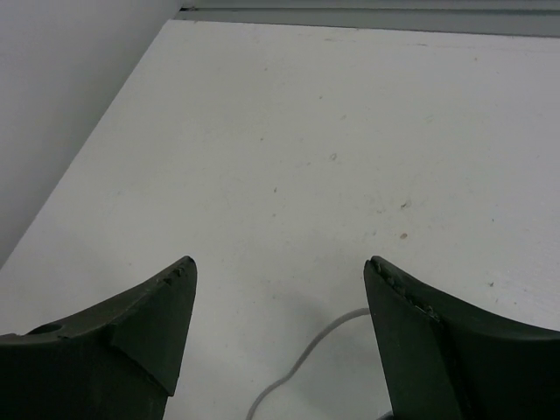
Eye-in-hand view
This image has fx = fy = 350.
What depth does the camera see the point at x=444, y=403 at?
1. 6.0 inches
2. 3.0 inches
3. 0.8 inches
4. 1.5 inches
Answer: 2
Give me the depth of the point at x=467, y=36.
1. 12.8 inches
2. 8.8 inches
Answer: 1
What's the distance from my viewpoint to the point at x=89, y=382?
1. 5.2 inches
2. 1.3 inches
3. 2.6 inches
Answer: 3
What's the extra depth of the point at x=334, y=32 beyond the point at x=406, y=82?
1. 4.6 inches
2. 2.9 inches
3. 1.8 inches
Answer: 2
